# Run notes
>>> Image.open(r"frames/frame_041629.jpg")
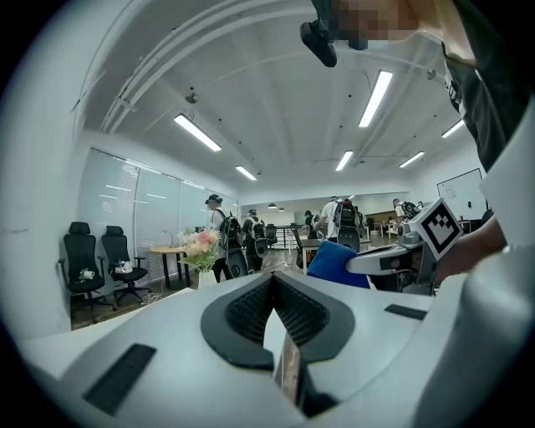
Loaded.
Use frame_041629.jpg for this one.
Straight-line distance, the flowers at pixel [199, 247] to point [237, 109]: 3.29 metres.
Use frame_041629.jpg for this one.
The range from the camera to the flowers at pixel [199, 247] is 0.35 metres.
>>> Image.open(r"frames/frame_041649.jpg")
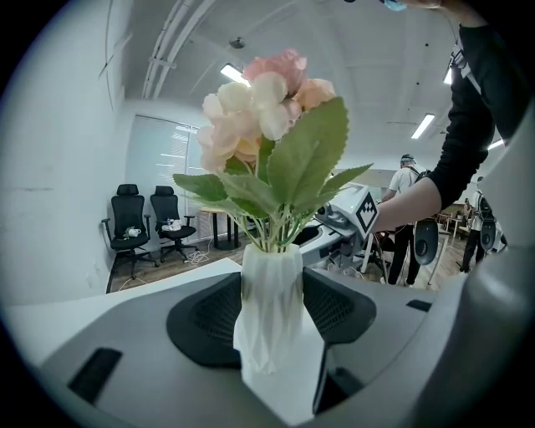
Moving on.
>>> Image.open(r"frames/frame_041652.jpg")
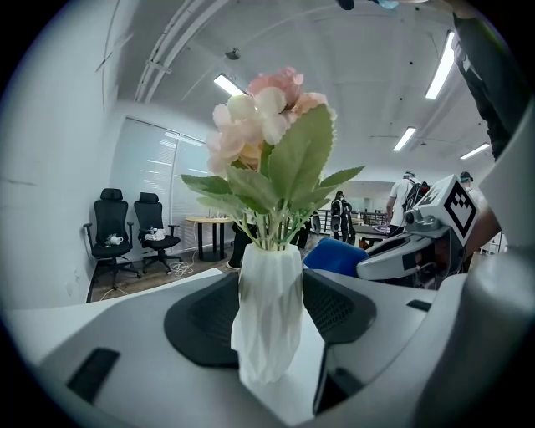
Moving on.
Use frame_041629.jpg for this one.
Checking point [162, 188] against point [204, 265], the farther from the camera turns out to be point [162, 188].
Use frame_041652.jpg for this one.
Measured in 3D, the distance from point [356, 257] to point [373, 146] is 5.28 metres.
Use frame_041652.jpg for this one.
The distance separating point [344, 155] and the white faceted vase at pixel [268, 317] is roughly 5.23 metres.
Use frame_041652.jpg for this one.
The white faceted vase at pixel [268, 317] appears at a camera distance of 0.08 metres.
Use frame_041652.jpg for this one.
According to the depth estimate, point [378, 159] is 3.35 metres from the camera.
